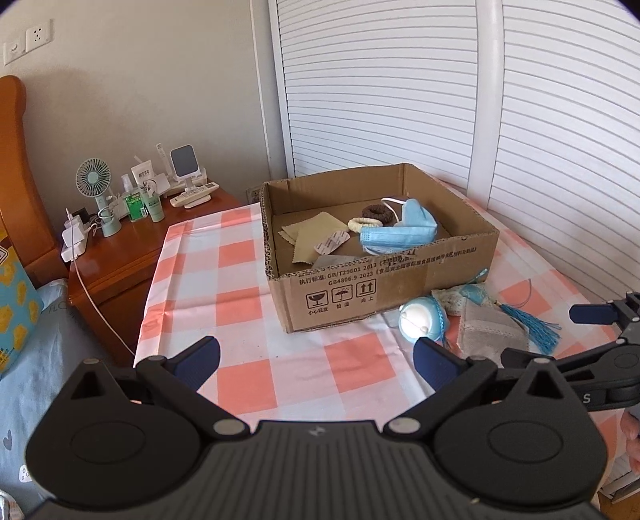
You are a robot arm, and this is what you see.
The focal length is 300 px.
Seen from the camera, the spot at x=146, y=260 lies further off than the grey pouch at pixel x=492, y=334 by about 12 inches.
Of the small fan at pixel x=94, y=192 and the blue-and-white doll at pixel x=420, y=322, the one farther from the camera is the small fan.
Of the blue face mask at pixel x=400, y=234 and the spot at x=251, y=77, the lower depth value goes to the blue face mask at pixel x=400, y=234.
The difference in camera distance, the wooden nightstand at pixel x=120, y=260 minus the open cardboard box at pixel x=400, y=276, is 10 inches.
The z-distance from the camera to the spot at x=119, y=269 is 21 inches.
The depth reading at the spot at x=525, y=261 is 14 inches.
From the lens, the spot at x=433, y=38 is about 17 inches away.
